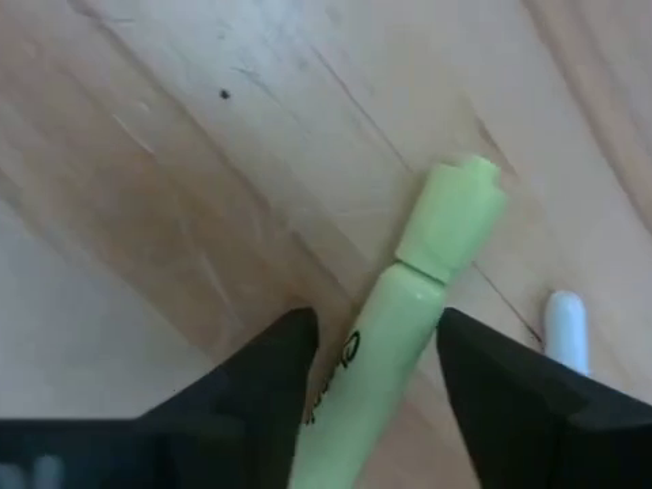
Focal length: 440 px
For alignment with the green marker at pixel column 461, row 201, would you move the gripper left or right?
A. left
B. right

B.

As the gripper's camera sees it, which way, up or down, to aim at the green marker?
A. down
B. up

B.

